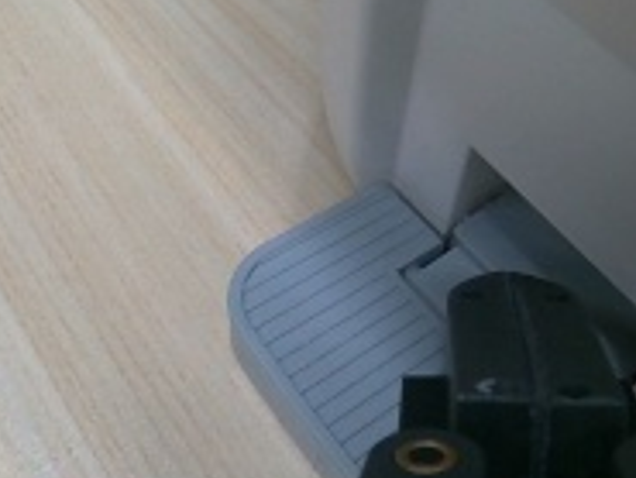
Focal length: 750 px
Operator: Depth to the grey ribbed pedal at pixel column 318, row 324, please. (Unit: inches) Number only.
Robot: 4.5
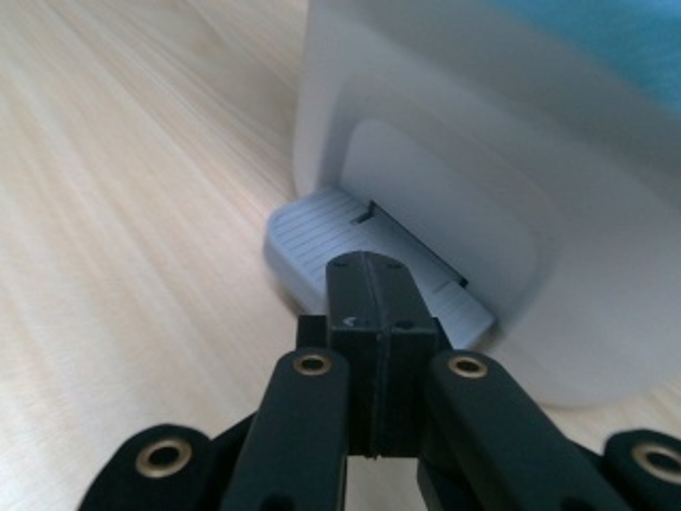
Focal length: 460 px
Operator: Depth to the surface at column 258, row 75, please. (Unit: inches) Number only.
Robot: 9.7
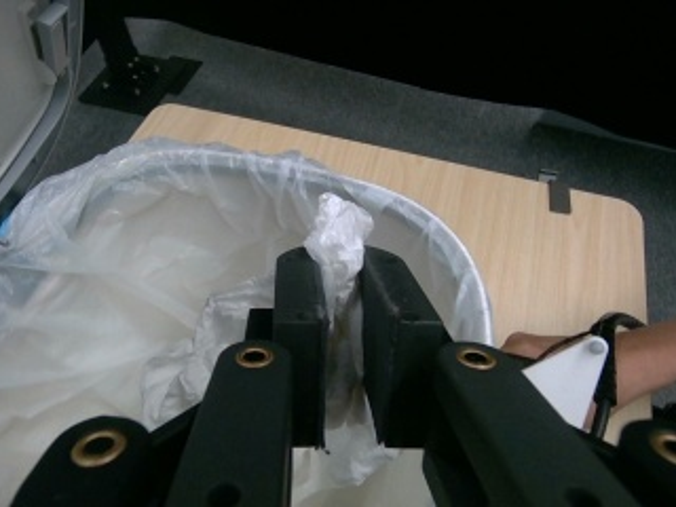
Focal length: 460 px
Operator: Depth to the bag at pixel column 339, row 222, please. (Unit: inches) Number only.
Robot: 4.7
